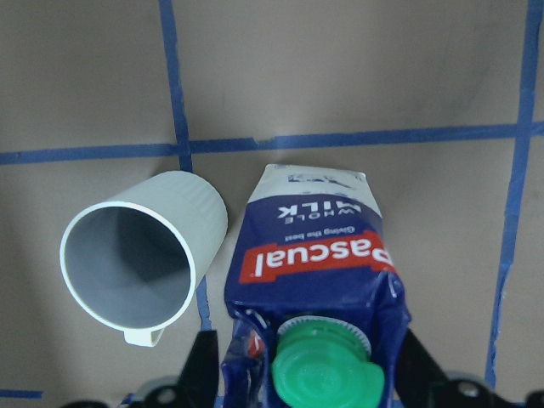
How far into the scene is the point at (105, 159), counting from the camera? Depth: 0.309m.
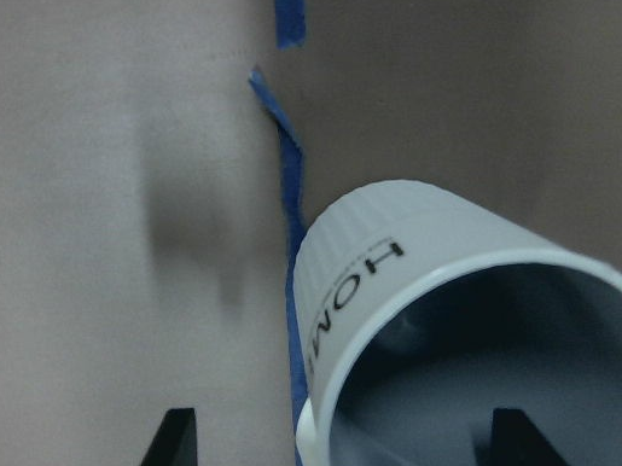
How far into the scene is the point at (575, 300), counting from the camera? Depth: 0.148m.
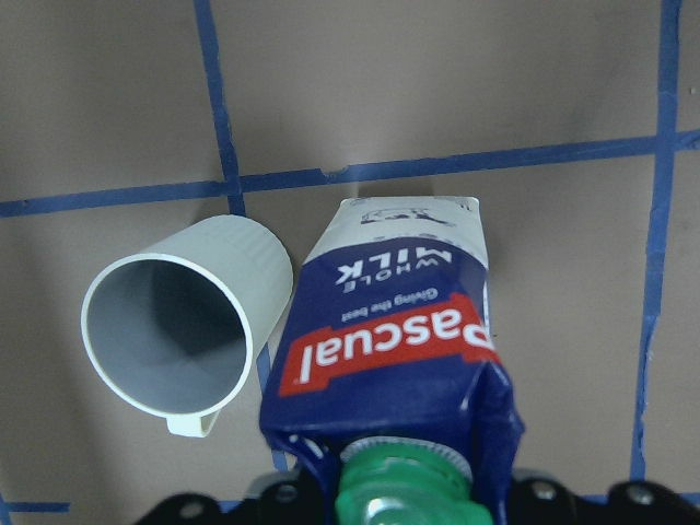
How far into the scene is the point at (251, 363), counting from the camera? Depth: 0.234m.
